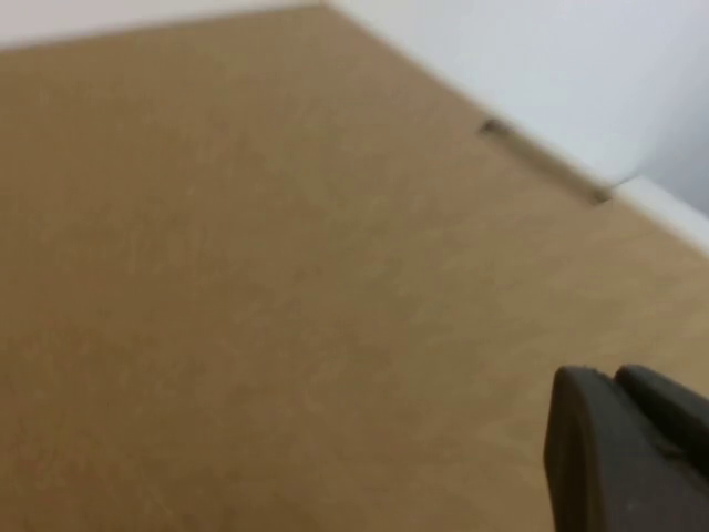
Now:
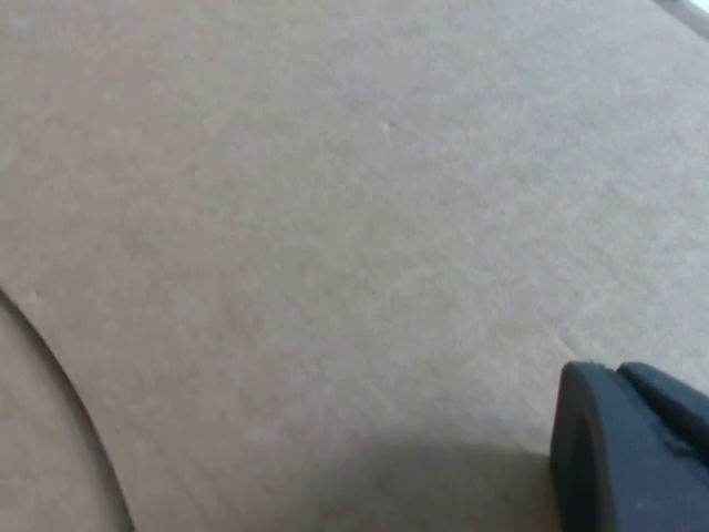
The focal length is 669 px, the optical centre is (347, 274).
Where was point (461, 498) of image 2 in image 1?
out of view
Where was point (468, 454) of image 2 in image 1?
out of view
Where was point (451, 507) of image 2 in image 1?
out of view
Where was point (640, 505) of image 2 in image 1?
on the gripper
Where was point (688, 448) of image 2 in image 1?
on the gripper
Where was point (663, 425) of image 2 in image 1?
on the gripper
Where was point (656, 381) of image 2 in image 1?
on the gripper
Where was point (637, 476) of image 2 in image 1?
on the gripper
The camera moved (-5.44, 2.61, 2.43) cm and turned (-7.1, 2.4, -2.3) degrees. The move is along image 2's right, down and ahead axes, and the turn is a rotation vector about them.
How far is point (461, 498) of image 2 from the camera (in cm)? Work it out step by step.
Same point in image 1: out of view, so can't triangulate
Depth ~ 11.6 cm
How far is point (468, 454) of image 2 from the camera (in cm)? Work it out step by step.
Same point in image 1: out of view, so can't triangulate
Depth ~ 11.9 cm
